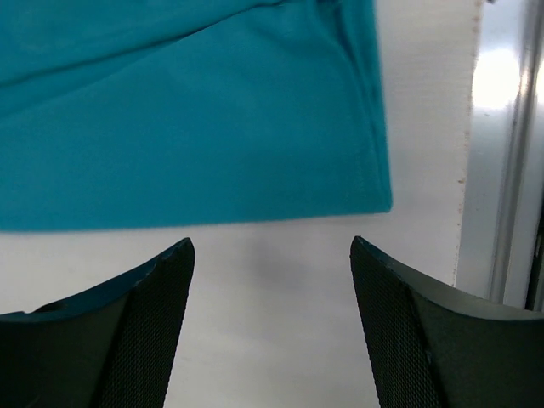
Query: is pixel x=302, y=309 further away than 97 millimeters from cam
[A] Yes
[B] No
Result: [A] Yes
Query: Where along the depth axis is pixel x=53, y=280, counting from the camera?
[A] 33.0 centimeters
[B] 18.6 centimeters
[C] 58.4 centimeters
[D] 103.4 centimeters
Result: [A] 33.0 centimeters
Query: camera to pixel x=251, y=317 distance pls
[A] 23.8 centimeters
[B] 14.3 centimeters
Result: [A] 23.8 centimeters
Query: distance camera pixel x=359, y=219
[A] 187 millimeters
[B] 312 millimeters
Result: [A] 187 millimeters
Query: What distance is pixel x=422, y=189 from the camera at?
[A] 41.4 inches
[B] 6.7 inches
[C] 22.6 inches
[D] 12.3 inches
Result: [B] 6.7 inches
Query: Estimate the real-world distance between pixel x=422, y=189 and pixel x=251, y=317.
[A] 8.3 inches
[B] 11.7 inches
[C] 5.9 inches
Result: [C] 5.9 inches
